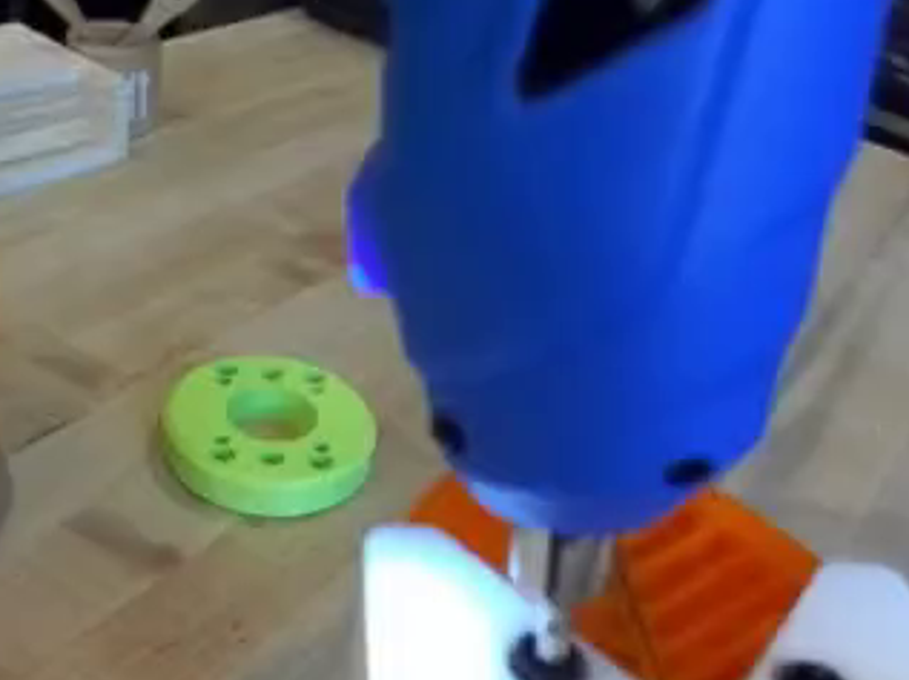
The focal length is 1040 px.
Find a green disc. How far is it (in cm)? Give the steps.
Location: (265, 426)
Edges: (164, 436), (374, 436)
Apparent size = 374 − 164 = 210 px
Physical size ≈ 8.6 cm
Distance = focal length × physical size ÷ apparent size = 1040 × 8.6 ÷ 210 = 42.6 cm
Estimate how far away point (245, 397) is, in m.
0.446
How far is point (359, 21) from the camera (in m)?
0.904
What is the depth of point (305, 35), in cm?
90.1
